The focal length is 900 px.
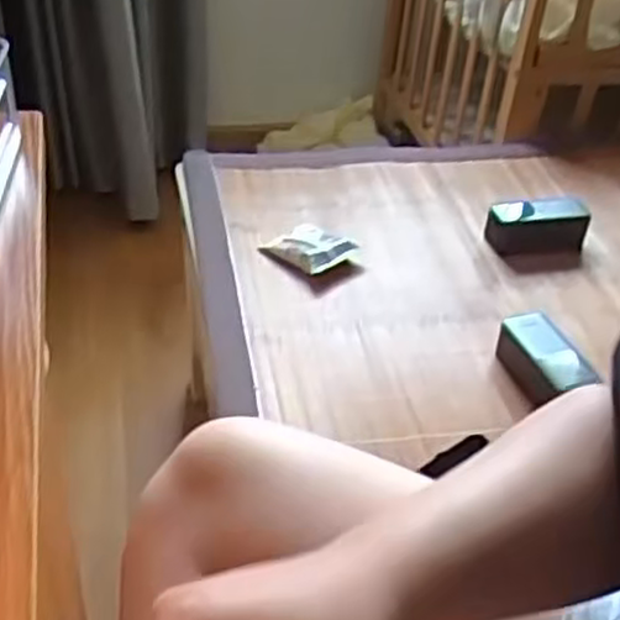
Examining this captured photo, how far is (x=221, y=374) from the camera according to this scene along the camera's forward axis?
138.6cm

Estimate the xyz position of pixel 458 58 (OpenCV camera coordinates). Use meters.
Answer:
(0.300, -0.507, 1.855)

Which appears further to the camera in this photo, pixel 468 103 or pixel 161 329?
pixel 468 103

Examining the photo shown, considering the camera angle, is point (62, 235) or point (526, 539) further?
point (62, 235)

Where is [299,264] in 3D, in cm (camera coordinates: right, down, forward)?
(-1.4, -5.8, 115.6)

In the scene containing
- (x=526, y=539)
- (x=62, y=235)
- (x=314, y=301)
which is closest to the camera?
(x=526, y=539)

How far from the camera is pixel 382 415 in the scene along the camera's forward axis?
937 millimetres

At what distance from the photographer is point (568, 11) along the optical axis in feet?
4.79

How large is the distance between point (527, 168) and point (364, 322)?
0.51 metres

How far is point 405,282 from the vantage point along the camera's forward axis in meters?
1.13

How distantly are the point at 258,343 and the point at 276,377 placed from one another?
0.06 meters

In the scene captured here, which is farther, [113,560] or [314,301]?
[113,560]

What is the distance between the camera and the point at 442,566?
14.12 inches

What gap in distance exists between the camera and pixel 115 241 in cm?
181.3

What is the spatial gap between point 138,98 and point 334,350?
4.011 ft

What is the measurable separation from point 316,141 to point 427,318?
48.57 inches

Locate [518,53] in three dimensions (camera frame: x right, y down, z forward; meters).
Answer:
(0.336, -0.413, 1.486)

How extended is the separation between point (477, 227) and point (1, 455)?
100.9 centimetres

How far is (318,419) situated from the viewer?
0.93 meters

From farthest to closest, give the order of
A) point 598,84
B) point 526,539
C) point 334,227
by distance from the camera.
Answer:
point 598,84
point 334,227
point 526,539

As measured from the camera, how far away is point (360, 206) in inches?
50.52

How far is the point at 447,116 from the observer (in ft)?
6.40

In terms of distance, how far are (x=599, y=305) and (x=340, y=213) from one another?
370 millimetres
